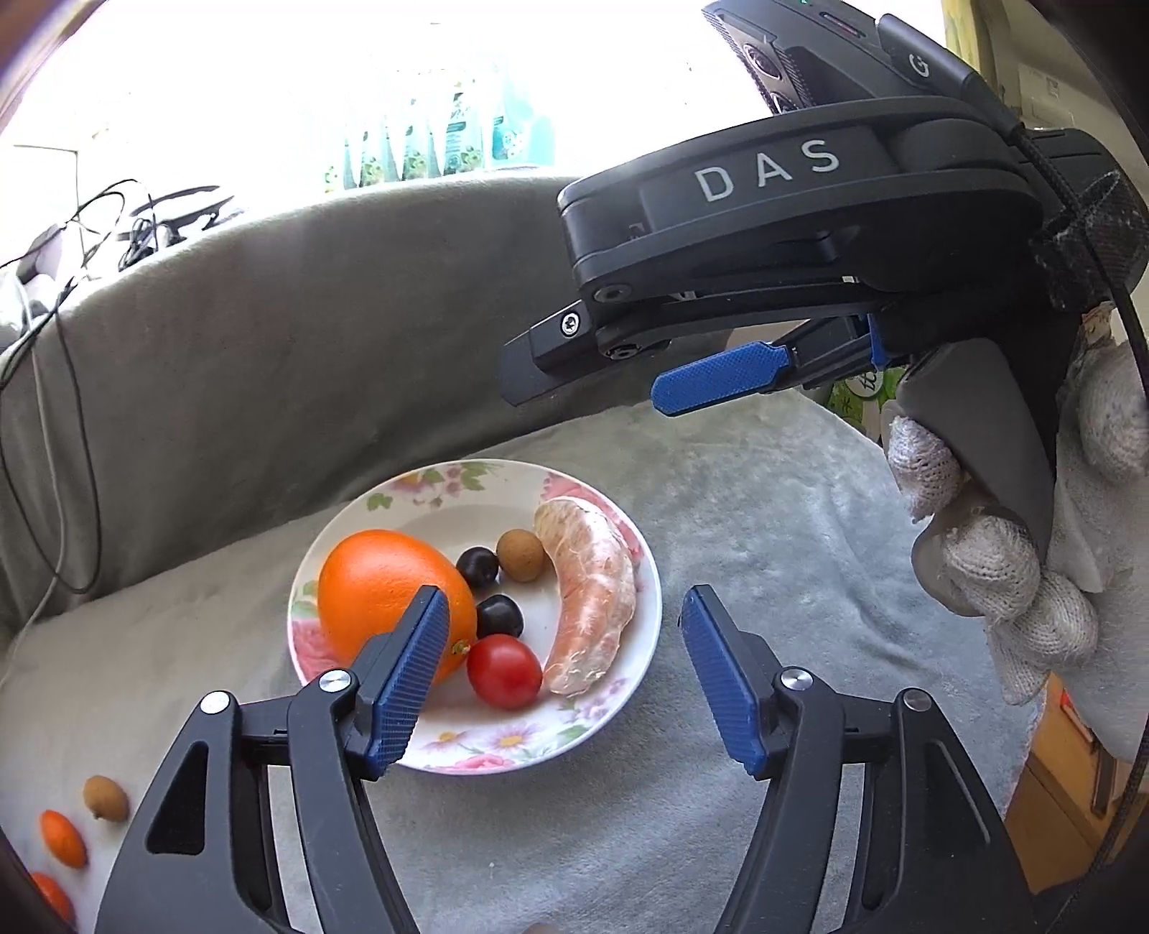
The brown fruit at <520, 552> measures 24 millimeters across.
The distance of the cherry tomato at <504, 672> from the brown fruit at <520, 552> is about 71 millimeters.
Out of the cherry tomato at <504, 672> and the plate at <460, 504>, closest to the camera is the cherry tomato.
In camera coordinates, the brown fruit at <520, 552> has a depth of 223 millimeters.
